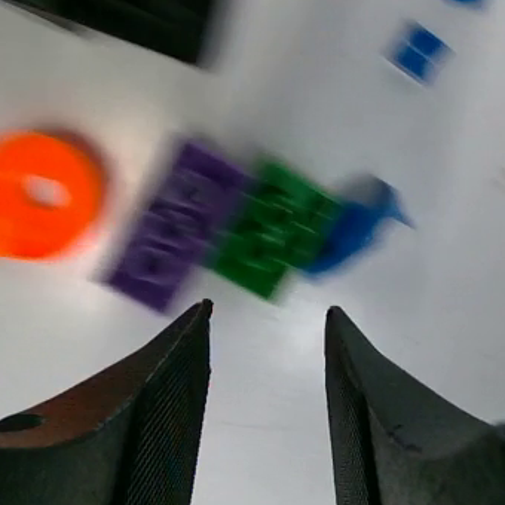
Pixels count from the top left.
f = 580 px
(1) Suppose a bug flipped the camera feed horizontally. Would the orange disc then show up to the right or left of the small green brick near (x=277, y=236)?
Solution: right
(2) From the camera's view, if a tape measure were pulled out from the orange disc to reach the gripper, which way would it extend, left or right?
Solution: right
